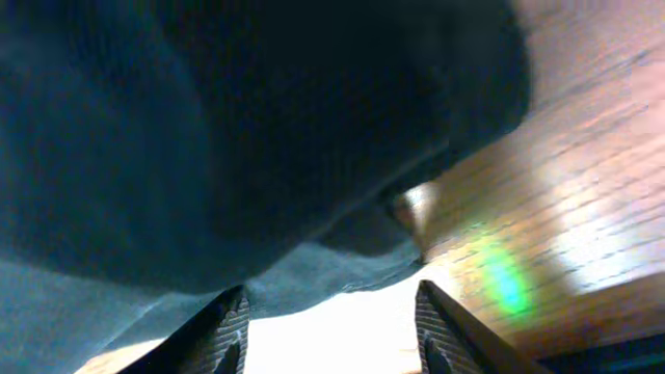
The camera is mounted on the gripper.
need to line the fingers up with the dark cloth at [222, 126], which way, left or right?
left
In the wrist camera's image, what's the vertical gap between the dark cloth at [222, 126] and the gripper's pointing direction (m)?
up by 0.05 metres
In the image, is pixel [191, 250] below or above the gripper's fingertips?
above
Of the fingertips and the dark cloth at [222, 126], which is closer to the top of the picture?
the dark cloth at [222, 126]
